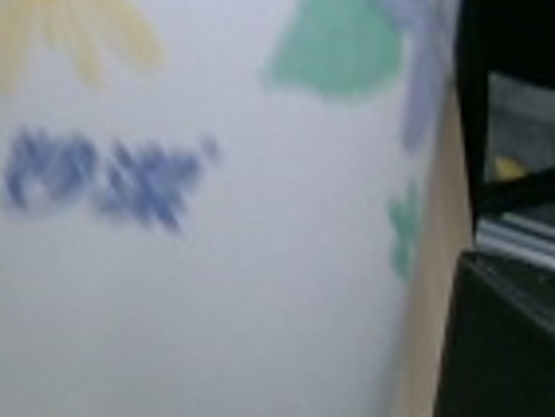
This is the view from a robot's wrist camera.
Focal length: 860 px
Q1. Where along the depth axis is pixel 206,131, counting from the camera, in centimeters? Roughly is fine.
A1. Approx. 7 cm.

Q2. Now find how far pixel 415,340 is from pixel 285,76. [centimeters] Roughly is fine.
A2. Approx. 18 cm.

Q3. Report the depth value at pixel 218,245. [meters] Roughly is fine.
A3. Approx. 0.08 m.

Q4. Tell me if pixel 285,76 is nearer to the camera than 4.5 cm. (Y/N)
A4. N.

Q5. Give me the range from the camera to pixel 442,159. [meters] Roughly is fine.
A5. Approx. 0.30 m.

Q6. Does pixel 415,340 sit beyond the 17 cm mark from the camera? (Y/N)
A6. Y.

